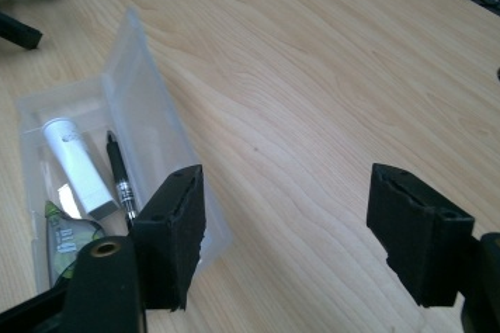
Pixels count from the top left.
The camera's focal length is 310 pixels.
How wide should I open the fingers to get around the tube at (80, 165) in centimeters? Digits only.
2.0

What is the distance between the camera and the tube at (80, 165) in centimeters? Digits only.
22.9

